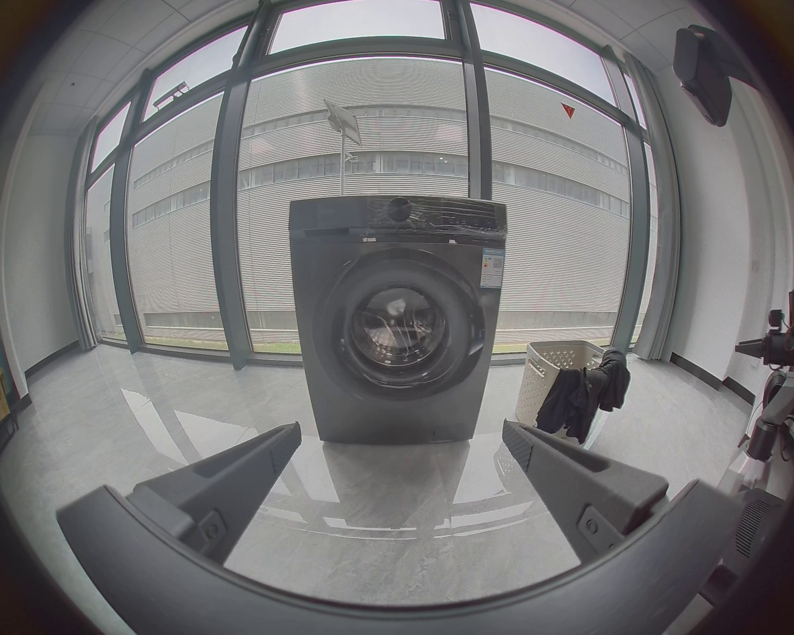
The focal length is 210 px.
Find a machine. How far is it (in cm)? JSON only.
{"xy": [398, 281], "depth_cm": 55.6}
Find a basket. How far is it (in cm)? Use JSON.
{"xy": [536, 373], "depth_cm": 71.6}
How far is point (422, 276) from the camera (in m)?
0.553
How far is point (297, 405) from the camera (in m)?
0.942
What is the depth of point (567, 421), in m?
0.605
